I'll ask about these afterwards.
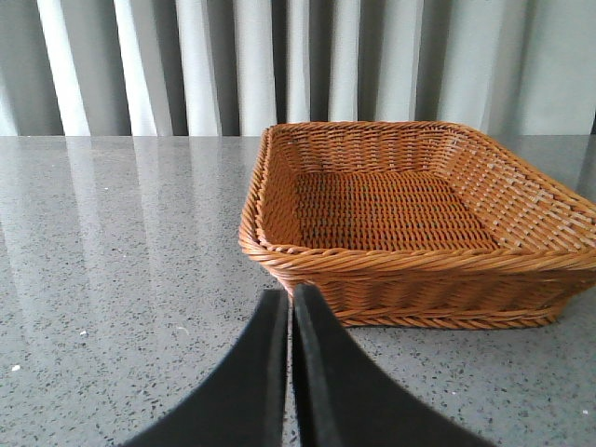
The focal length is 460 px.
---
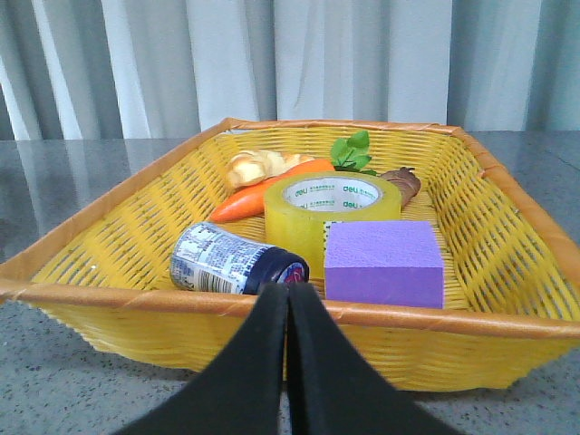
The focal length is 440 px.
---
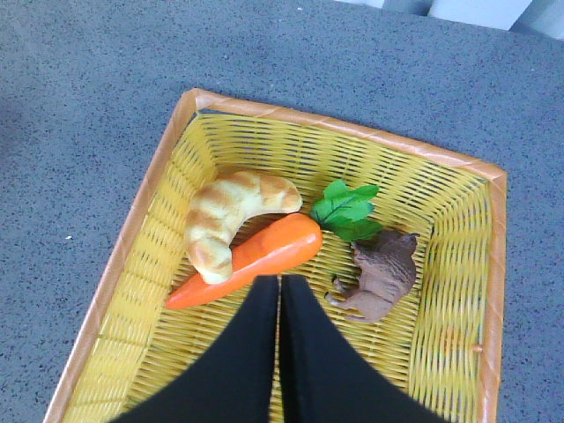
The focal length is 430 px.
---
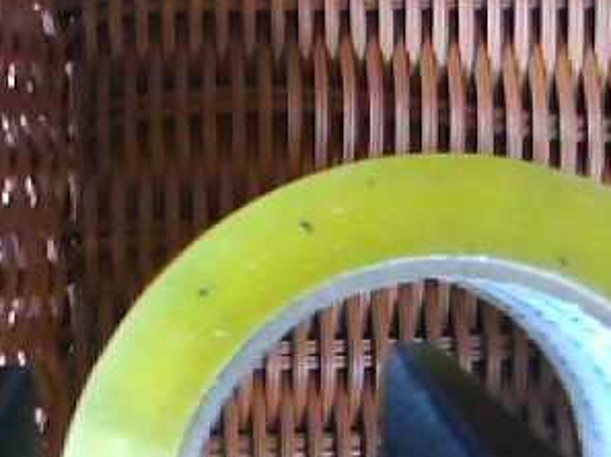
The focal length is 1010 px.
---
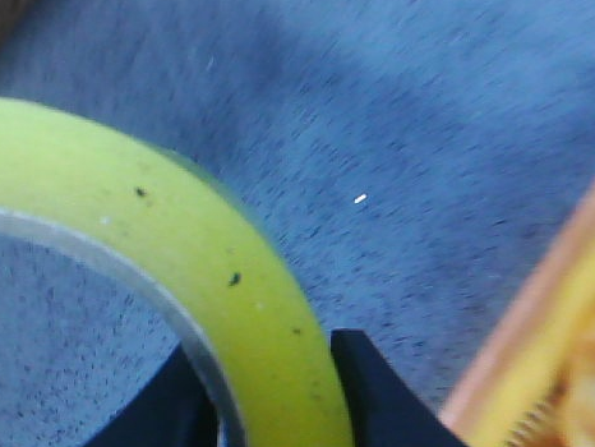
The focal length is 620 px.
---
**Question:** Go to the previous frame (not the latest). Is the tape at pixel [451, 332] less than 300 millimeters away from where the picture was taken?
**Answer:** yes

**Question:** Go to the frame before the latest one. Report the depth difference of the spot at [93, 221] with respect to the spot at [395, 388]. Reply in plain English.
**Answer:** Depth-wise, the spot at [93, 221] exceeds the spot at [395, 388] by 73 millimeters.

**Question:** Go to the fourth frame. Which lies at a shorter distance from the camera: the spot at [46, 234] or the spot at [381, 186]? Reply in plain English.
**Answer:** Between the spot at [46, 234] and the spot at [381, 186], the one closer to the camera is the spot at [381, 186].

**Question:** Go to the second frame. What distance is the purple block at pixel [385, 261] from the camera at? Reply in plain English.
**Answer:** The purple block at pixel [385, 261] appears at a camera distance of 227 millimeters.

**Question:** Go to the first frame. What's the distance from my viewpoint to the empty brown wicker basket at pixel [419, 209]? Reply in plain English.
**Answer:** Along the camera's viewing axis, the empty brown wicker basket at pixel [419, 209] is 461 millimeters out.

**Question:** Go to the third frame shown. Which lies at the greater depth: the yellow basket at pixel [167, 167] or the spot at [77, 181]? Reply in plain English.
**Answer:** As for the yellow basket at pixel [167, 167] and the spot at [77, 181], the farther away is the spot at [77, 181].

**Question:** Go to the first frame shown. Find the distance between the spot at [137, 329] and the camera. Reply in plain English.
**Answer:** The camera is separated from the spot at [137, 329] by 305 millimeters.

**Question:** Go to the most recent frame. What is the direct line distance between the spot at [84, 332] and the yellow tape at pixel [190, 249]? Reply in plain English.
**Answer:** The estimated distance from the yellow tape at pixel [190, 249] to the spot at [84, 332] is 233 millimeters.

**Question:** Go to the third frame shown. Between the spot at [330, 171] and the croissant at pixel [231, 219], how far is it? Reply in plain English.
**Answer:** Measured in 3D, the distance from the croissant at pixel [231, 219] to the spot at [330, 171] is 106 millimeters.

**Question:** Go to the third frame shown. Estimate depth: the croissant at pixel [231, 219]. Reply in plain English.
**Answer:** In camera coordinates, the croissant at pixel [231, 219] has a depth of 343 millimeters.

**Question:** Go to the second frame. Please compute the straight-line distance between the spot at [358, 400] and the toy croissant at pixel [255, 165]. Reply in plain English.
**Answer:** The distance of the spot at [358, 400] from the toy croissant at pixel [255, 165] is about 384 millimeters.

